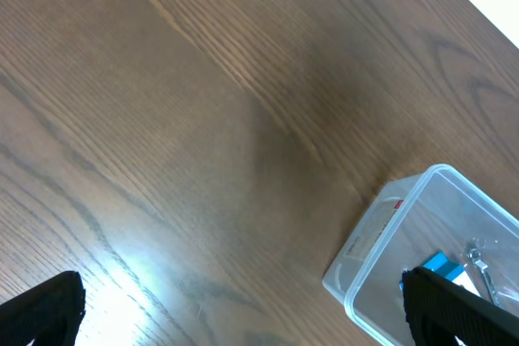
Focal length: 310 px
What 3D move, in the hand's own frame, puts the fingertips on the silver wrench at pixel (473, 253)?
right by 29.7 centimeters; down by 21.0 centimeters; forward by 25.9 centimeters
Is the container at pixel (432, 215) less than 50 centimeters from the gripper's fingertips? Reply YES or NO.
YES
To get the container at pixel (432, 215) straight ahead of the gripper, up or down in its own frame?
down
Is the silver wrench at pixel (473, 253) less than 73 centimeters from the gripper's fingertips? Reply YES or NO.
YES
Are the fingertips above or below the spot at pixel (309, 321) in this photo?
above
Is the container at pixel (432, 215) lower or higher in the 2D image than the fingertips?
higher
